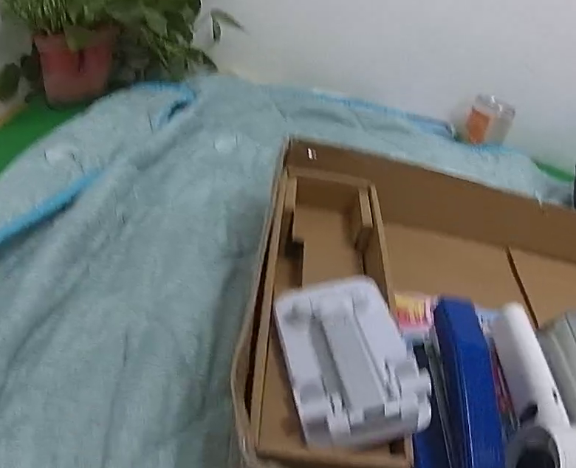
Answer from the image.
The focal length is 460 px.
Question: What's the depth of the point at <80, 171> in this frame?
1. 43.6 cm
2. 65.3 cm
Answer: 1

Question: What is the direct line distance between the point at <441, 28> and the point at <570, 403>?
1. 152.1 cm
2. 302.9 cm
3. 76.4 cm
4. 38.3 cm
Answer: 3

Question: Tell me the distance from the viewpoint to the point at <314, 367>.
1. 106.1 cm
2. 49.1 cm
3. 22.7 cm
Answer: 3

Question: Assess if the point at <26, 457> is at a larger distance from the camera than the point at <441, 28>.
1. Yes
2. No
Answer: 2

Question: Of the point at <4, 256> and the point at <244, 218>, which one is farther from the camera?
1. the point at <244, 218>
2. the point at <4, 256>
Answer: 1

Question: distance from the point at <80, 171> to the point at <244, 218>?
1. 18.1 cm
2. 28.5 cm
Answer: 1

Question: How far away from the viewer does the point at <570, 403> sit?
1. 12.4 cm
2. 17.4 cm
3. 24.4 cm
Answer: 3

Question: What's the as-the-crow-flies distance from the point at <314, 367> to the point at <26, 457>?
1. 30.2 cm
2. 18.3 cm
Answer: 2

